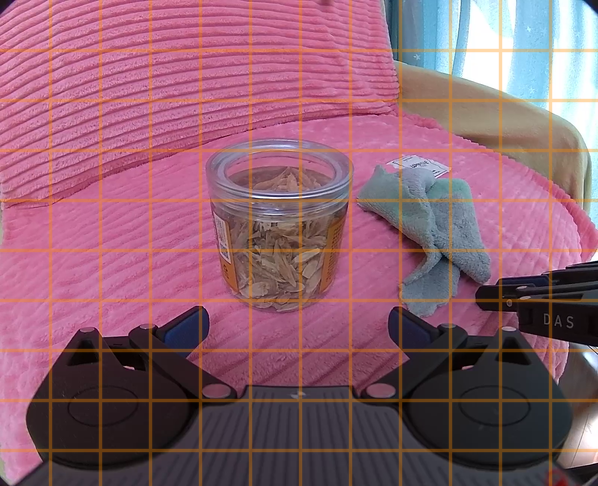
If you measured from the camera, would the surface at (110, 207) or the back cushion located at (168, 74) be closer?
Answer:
the surface at (110, 207)
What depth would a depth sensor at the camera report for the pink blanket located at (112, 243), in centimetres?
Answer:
23.1 centimeters
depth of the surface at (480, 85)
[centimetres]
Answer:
49.2 centimeters
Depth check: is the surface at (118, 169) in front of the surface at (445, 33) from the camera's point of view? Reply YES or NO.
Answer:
YES
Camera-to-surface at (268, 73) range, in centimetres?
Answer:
42.6 centimeters
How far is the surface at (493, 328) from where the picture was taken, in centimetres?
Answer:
17.3 centimeters
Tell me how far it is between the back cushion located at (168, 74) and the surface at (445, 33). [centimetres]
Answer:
77.4 centimeters
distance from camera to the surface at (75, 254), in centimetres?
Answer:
21.6 centimeters
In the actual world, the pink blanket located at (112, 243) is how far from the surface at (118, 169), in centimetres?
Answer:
19.3 centimeters
